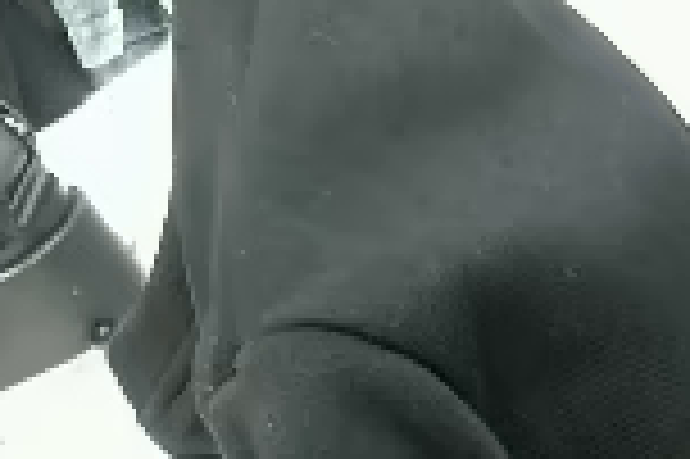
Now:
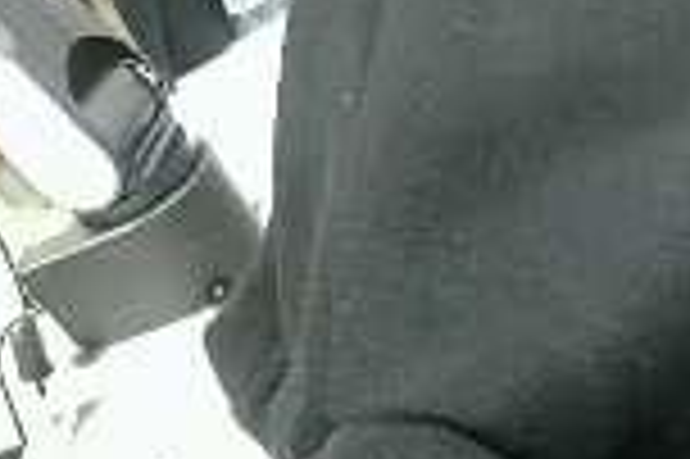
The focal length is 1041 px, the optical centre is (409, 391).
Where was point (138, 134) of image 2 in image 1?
[11, 183]
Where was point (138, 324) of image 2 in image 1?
[24, 371]
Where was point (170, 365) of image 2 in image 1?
[60, 406]
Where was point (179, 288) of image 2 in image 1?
[63, 332]
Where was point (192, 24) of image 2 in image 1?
[47, 80]
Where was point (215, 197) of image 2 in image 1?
[92, 241]
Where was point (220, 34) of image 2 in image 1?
[76, 86]
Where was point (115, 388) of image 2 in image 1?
[9, 432]
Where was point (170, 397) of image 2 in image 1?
[64, 436]
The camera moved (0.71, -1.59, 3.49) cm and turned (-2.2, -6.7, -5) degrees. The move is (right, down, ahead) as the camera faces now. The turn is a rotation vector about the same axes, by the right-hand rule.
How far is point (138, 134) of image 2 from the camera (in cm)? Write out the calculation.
In image 1: (11, 183)
Lens distortion: small
Corrected for the turn = (11, 183) rotated by (2.2, 6.7, 5) degrees = (163, 121)
Disparity in x = 163 - 138 = 25 px
Pixels from centre = 163 - 409 = -246 px
Depth = (focal length × move right - pixels from centre × move ahead) / disparity = (1041 × 0.71 - (-246) × 3.49) / 25 = (739.11 - (-858.54)) / 25 = 1597.65 / 25 = 63.9 cm
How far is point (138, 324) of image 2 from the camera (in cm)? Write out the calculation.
In image 1: (24, 371)
Lens distortion: small
Corrected for the turn = (24, 371) rotated by (2.2, 6.7, 5) degrees = (161, 305)
Disparity in x = 161 - 138 = 23 px
Pixels from centre = 161 - 409 = -248 px
Depth = (focal length × move right - pixels from centre × move ahead) / disparity = (1041 × 0.71 - (-248) × 3.49) / 23 = (739.11 - (-865.52)) / 23 = 1604.63 / 23 = 69.8 cm
